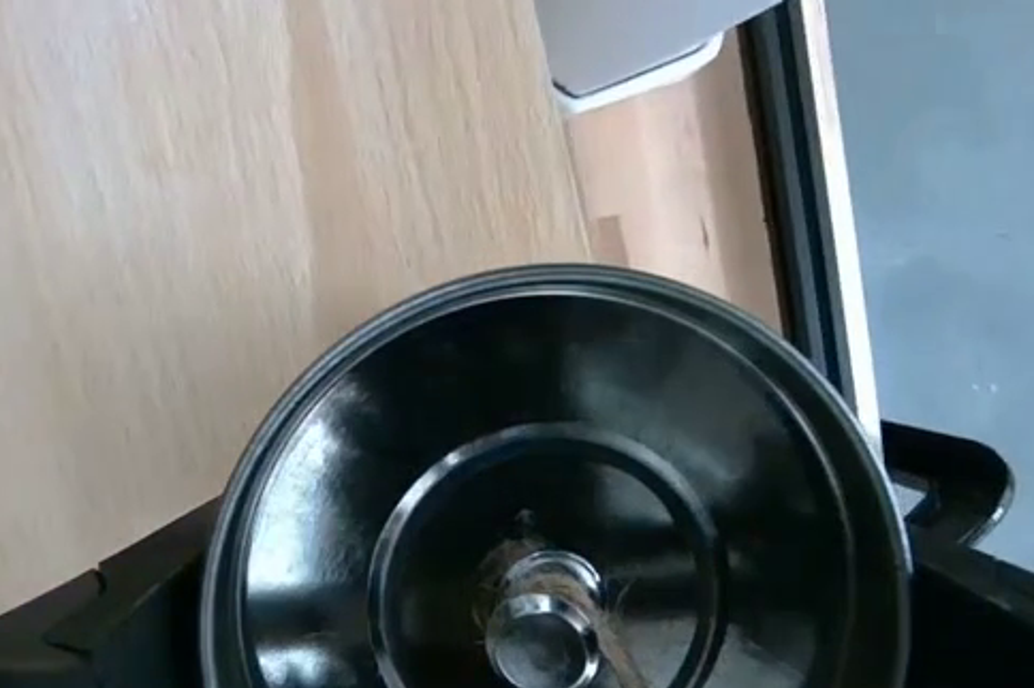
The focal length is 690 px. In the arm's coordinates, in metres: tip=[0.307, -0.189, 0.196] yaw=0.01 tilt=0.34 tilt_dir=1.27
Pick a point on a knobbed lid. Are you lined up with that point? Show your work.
Knobbed lid: at (554, 560)
Where the gripper would land: (537, 502)
Gap right in the image: about -0.005 m (measured in the arm's xy plane; from this camera angle, the point appears right of the landing spot)
Gap up in the image: about 0.000 m
Image right, in the arm's axes = (cos(yaw), sin(yaw)) = (cos(0.01), sin(0.01)) = (1.000, 0.010)
Image up, in the arm's axes = (-sin(yaw), cos(yaw)) = (-0.010, 1.000)
Move = gap right * image right + gap up * image up = -0.005 * (1.000, 0.010) + 0.000 * (-0.010, 1.000) = (-0.005, 0.000) m
New position = tip + move = (0.307, -0.189) + (-0.005, 0.000) = (0.302, -0.189) m
Distance to move = sqrt((-0.005)^2 + 0.000^2) = 0.005 m
Lined up (within 0.02 m)? 0.005 < 0.02, so yes
